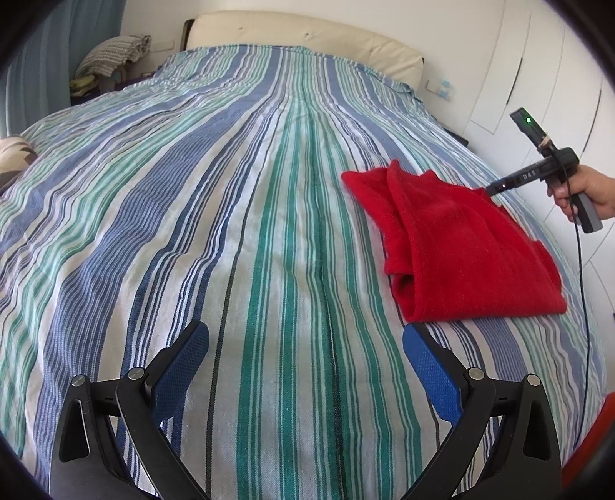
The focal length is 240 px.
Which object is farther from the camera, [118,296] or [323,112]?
[323,112]

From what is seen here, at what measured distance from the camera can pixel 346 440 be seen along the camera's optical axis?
0.089m

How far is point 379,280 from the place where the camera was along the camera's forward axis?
6.63 inches

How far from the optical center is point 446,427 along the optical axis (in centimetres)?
9.4

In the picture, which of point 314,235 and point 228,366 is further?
point 314,235

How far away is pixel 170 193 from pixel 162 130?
200 mm

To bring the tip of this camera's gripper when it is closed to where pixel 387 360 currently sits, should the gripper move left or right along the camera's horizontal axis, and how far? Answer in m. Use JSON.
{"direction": "right", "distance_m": 0.050}

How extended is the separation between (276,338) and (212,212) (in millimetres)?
111

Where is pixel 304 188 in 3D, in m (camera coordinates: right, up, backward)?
(0.002, 0.065, -0.226)

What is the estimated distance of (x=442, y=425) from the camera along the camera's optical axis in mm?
95

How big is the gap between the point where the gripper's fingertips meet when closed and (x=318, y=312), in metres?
0.013

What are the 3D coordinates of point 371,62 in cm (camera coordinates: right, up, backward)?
(42.9, 120.2, -107.6)

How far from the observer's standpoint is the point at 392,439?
90mm

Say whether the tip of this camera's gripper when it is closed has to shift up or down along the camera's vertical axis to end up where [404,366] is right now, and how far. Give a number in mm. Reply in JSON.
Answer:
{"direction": "down", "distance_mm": 32}

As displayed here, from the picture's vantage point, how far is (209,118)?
0.346 m

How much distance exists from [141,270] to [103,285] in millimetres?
30

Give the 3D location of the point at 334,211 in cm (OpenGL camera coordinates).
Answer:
(2.8, 4.0, -21.0)

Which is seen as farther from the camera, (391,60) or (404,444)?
(391,60)

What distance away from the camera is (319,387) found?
0.352ft

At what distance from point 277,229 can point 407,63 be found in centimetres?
166.1

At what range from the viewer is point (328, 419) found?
9.6 cm

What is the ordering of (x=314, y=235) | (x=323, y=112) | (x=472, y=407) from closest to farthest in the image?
1. (x=472, y=407)
2. (x=314, y=235)
3. (x=323, y=112)

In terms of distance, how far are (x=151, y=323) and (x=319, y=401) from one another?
9.8 cm

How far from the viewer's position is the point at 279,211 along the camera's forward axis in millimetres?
193

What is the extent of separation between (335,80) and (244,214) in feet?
3.790

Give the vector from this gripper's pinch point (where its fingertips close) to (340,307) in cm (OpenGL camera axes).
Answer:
(2.4, 0.2, -1.5)

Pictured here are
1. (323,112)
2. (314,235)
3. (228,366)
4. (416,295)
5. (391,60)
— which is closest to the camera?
(228,366)
